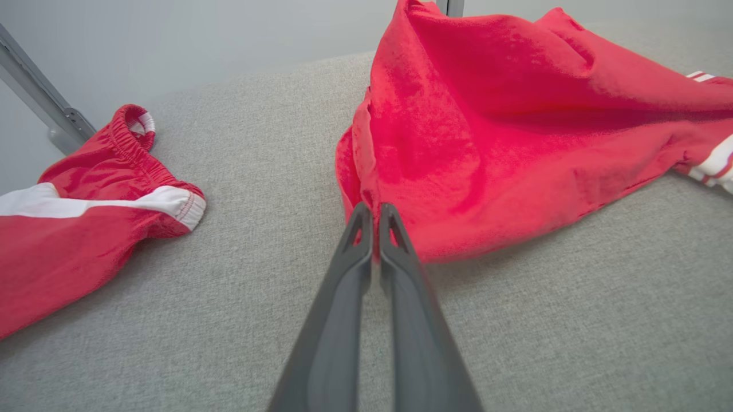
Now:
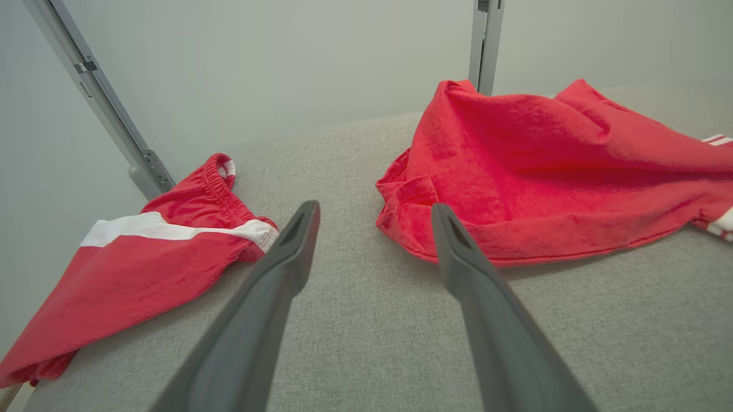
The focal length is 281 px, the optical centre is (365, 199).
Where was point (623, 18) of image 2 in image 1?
out of view
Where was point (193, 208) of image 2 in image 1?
[102, 175]
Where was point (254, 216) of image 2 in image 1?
[174, 181]
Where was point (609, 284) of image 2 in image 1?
[584, 239]
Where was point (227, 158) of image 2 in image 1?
[141, 110]
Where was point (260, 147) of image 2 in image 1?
[190, 97]
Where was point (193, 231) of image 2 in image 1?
[86, 205]
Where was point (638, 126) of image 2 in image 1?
[622, 56]
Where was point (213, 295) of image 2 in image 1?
[126, 281]
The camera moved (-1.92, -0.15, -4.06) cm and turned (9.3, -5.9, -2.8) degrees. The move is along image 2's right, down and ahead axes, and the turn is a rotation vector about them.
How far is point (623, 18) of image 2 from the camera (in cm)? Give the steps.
Same point in image 1: out of view, so can't triangulate
Estimated depth ≈ 70.6 cm
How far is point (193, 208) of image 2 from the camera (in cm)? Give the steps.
Same point in image 1: (102, 175)
Lens distortion: too large to triangulate
Estimated depth ≈ 29.9 cm
